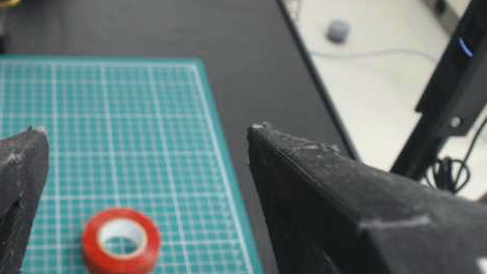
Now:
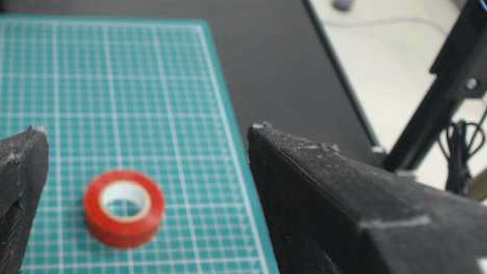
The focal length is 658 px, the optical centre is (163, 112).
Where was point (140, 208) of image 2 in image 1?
[137, 245]
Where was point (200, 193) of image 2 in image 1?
[195, 230]
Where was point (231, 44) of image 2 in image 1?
[224, 83]
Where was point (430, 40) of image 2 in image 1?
[423, 72]
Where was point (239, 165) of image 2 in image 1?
[233, 202]
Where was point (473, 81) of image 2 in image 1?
[456, 119]
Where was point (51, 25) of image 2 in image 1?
[50, 66]
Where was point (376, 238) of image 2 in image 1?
on the gripper
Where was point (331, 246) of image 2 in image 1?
on the gripper
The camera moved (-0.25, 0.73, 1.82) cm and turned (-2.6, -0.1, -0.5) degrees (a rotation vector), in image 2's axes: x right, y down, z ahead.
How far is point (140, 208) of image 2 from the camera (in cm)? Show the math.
Same point in image 1: (137, 245)
Lens distortion: small
With the camera's turn undone = (137, 245) rotated by (2.6, 0.1, 0.5) degrees = (137, 214)
Parallax in y = 214 - 208 = 6 px, too small to triangulate
Depth by eye ~ 50.6 cm
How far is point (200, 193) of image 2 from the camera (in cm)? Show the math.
Same point in image 1: (195, 230)
Lens distortion: small
With the camera's turn undone = (195, 230) rotated by (2.6, 0.1, 0.5) degrees = (195, 200)
Parallax in y = 200 - 193 = 7 px, too small to triangulate
Depth by eye ~ 52.8 cm
